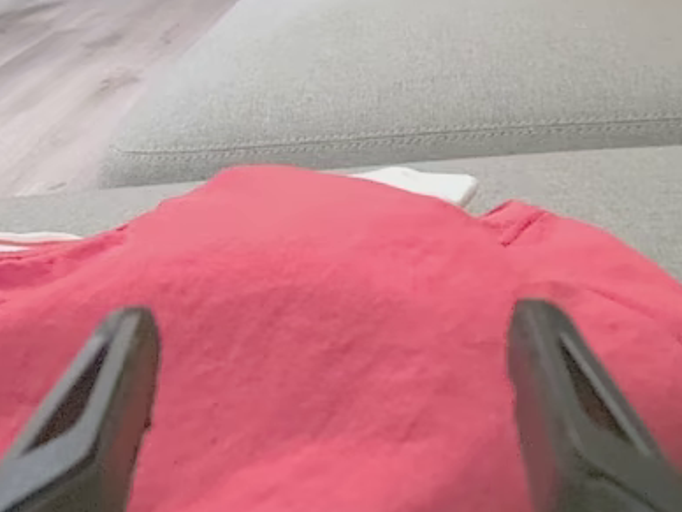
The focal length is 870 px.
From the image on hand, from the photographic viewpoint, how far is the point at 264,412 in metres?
0.218

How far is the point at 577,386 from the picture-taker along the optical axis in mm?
93

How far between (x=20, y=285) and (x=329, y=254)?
0.107 metres

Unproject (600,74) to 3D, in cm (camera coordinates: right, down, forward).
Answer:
(19.3, -13.5, 65.2)

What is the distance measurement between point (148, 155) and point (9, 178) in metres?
1.062

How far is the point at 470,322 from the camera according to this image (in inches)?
8.64

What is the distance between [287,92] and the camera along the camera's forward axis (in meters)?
0.699

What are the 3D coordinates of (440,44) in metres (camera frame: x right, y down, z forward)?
(0.082, -0.174, 0.721)

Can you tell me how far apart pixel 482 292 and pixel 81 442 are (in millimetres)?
157

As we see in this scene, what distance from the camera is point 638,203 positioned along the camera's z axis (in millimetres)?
393

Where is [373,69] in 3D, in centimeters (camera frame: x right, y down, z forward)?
(2.6, -15.1, 70.3)

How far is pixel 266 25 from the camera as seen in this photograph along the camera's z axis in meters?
0.870

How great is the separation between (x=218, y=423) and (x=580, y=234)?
0.528 ft

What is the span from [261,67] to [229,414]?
560 millimetres

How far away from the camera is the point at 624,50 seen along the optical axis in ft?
2.252

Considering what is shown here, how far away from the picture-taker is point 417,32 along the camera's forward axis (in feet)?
2.479

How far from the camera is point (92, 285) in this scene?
23.0 centimetres
